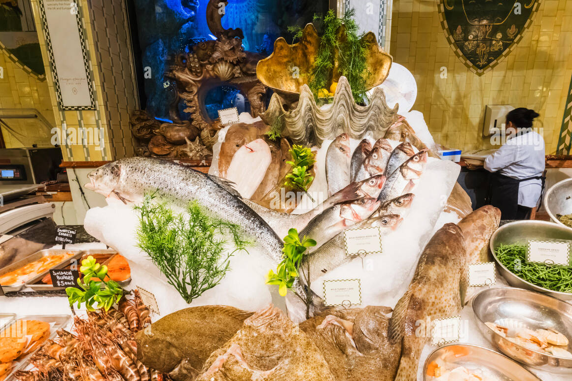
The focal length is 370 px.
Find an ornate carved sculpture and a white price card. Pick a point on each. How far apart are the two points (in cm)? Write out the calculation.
Ornate carved sculpture: at (196, 88), depth ≈ 210.8 cm
White price card: at (550, 252), depth ≈ 93.5 cm
Gap across the image ≈ 146.7 cm
Depth gap = 210.8 - 93.5 = 117.3 cm
Total distance = sqrt(gap across the image^2 + depth gap^2) = sqrt(146.7^2 + 117.3^2) = 187.8 cm
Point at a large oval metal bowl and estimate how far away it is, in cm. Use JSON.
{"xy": [497, 372], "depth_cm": 78.2}
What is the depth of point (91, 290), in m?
0.855
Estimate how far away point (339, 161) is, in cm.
107.1
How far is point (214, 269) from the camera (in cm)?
86.2
